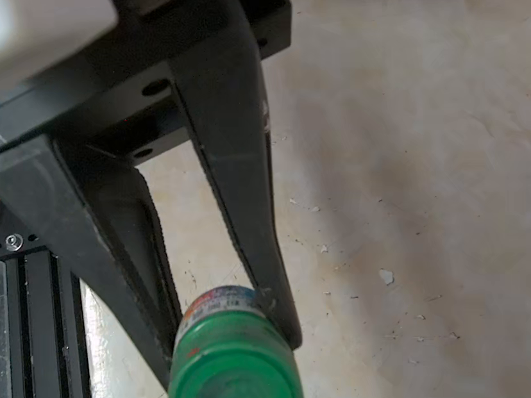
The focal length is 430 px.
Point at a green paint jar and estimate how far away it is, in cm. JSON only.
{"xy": [236, 388], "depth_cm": 10.2}
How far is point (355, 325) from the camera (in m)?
0.354
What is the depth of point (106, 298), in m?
0.116
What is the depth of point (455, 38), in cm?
44.4
